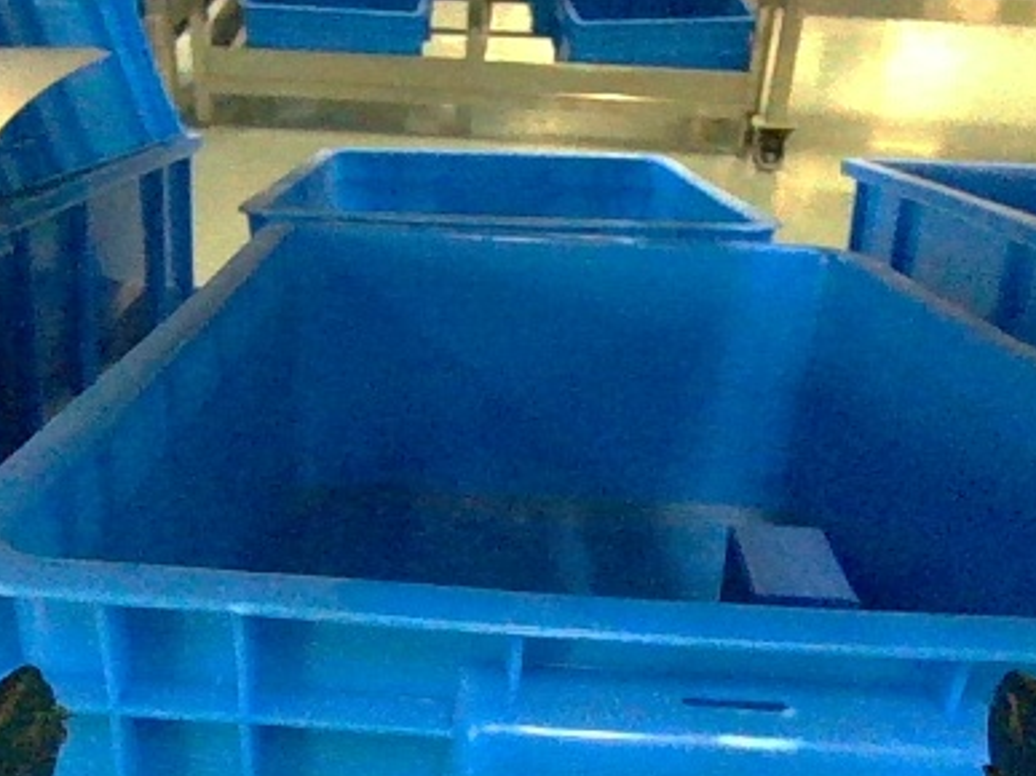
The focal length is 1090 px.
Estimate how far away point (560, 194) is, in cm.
100.4
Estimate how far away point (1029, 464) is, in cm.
38.2
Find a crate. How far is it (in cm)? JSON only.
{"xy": [584, 194], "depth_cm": 100.3}
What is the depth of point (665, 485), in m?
0.636
